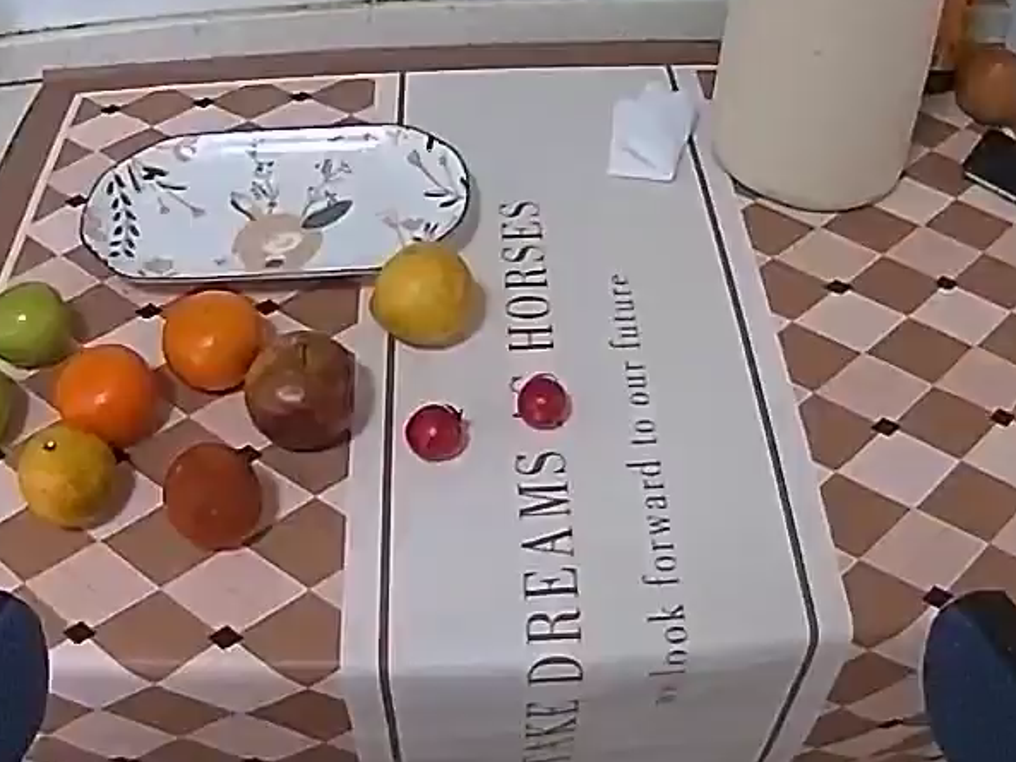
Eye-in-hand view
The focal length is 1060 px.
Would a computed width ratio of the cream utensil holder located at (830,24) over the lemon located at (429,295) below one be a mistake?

Yes

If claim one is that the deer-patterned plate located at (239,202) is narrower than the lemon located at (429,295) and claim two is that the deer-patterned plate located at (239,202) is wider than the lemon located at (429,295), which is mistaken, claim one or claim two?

Claim one

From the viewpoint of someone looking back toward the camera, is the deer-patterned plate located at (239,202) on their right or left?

Right

